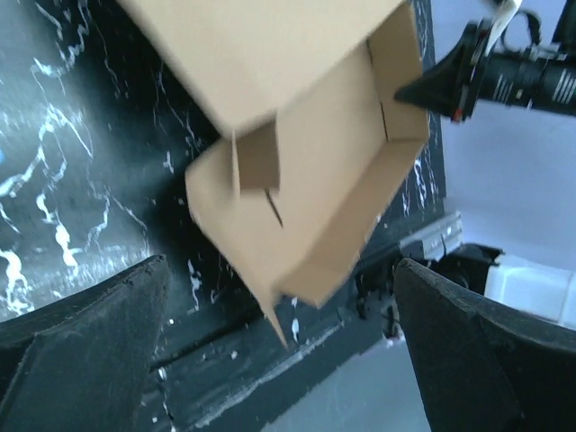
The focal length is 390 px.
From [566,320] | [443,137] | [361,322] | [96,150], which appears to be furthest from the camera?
[443,137]

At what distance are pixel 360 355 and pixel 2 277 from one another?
1.447 feet

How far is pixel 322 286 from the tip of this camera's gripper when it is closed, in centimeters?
27.4

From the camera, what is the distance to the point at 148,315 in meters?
0.126

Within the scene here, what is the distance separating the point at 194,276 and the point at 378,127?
35.2 centimetres

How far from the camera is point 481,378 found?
0.270 feet

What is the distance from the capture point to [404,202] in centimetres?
64.3

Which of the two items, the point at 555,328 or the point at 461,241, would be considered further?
the point at 461,241

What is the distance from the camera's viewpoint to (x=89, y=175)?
0.280 meters

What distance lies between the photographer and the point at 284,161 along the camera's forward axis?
0.422 meters

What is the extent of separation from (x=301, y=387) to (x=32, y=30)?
1.383 feet

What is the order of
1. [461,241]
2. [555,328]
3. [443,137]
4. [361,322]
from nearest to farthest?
[555,328]
[361,322]
[443,137]
[461,241]

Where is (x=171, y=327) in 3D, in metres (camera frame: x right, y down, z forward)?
(-0.100, 0.095, 0.332)

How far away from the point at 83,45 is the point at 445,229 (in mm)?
691

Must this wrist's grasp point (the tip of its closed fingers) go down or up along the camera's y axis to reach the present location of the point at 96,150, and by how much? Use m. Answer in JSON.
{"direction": "up", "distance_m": 0.067}

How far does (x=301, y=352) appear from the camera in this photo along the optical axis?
17.72 inches

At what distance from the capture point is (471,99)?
17.13 inches

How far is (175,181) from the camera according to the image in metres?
0.331

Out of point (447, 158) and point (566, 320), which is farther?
point (447, 158)

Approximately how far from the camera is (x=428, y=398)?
0.113 metres

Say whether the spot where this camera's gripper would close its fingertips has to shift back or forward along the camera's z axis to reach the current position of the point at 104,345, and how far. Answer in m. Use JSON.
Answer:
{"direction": "back", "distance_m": 0.054}

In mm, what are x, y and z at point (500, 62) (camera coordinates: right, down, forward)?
(218, -157, 396)

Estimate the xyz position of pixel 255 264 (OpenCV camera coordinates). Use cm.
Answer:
(-3.3, 4.9, 39.7)

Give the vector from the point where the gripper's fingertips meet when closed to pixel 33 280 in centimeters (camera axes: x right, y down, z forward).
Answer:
(-16.5, 2.3, 10.5)

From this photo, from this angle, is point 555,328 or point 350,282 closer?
point 555,328

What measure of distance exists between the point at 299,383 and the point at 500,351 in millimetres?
411
